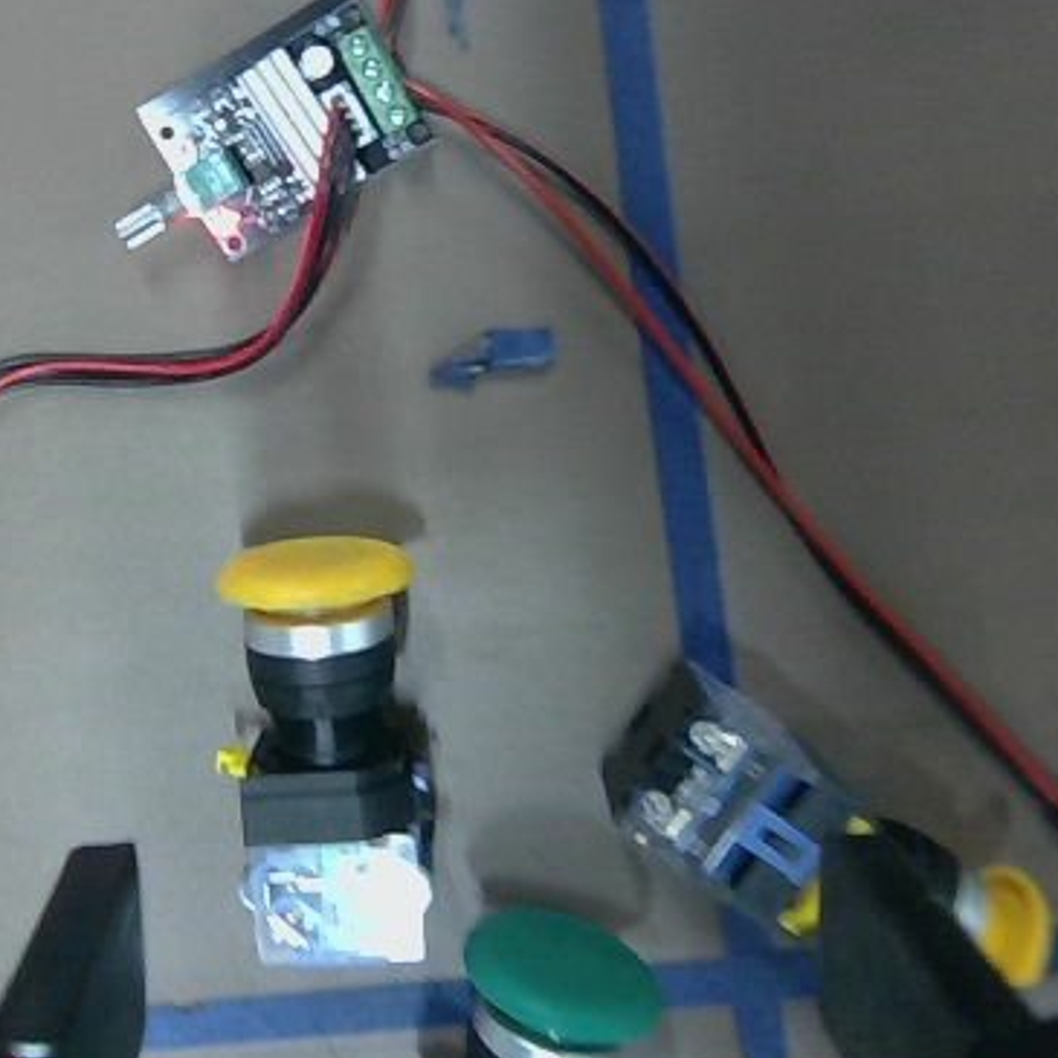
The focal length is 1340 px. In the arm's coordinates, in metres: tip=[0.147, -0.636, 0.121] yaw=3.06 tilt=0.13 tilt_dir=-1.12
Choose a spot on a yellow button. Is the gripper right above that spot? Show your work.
Yellow button: pixel (297, 575)
Going straight down, the gripper lands at: (470, 679)
Error right in the picture ~ -0.031 m
Error up in the picture ~ 0.028 m
Picture right, in the arm's axes = (cos(yaw), sin(yaw)) = (cos(3.06), sin(3.06)) = (-0.997, 0.082)
Picture up, in the arm's axes = (-sin(yaw), cos(yaw)) = (-0.082, -0.997)
Move = error right * picture right + error up * picture up = -0.031 * (-0.997, 0.082) + 0.028 * (-0.082, -0.997) = (0.029, -0.030) m
Goal = tip + move = (0.147, -0.636) + (0.029, -0.030) = (0.176, -0.666) m
Length of the move = sqrt(0.029**2 + (-0.030)**2) = 0.042 m
Lined up (within 0.02 m)? 0.042 >= 0.02, so no
